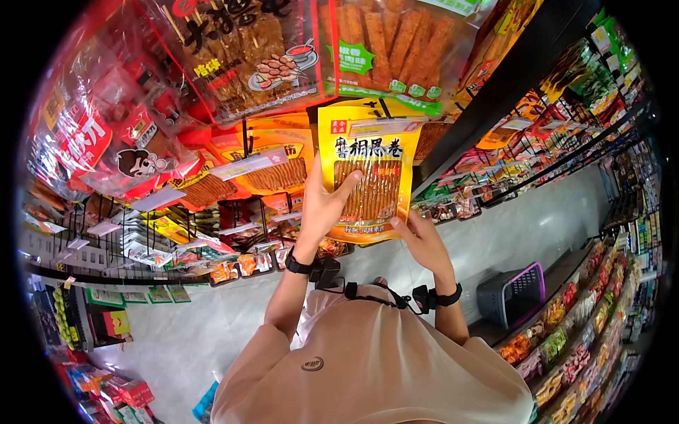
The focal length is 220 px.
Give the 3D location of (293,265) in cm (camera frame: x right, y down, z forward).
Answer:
(-9.5, 9.5, 37.1)

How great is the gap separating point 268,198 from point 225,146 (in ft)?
0.930

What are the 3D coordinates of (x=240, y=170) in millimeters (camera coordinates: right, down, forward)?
(-141, -55, 262)

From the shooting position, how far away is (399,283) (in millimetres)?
1699

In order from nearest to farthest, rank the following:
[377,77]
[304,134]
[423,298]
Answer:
[377,77] < [304,134] < [423,298]

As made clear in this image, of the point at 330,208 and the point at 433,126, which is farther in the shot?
the point at 433,126

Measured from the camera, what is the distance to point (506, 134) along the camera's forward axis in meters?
0.539

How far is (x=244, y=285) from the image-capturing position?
146.7cm

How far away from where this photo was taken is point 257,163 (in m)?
0.258

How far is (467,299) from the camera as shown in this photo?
155.9 centimetres

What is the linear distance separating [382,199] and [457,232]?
172.9 cm

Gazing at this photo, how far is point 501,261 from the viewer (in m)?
1.680

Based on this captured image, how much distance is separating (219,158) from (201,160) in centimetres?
11.7

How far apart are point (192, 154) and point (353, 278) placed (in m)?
1.707

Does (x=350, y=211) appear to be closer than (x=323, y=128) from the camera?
No

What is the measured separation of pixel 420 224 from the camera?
1.278 ft

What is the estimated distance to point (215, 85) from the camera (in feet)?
0.529

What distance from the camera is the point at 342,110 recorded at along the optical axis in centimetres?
29.8

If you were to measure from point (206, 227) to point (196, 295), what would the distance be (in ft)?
4.509

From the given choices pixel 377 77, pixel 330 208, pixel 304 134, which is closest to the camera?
pixel 377 77

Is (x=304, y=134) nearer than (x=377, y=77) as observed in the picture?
No

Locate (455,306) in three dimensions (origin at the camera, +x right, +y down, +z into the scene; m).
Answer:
(0.228, 0.197, 0.382)

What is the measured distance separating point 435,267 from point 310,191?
0.266 m
